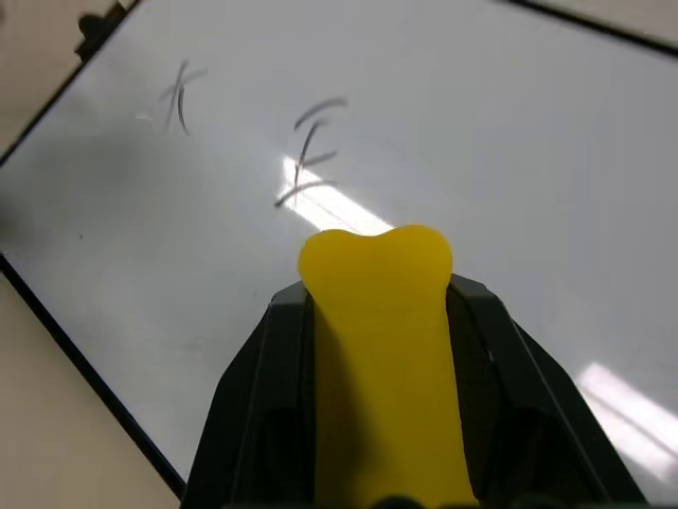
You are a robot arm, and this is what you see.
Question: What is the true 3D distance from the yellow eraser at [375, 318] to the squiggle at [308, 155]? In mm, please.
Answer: 106 mm

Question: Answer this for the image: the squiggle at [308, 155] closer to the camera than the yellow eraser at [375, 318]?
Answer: no

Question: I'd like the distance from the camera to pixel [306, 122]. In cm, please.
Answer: 18.0 cm

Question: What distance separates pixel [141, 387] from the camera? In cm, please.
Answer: 16.2 cm

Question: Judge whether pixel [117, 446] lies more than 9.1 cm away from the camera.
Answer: yes

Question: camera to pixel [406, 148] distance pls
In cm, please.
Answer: 16.7 cm

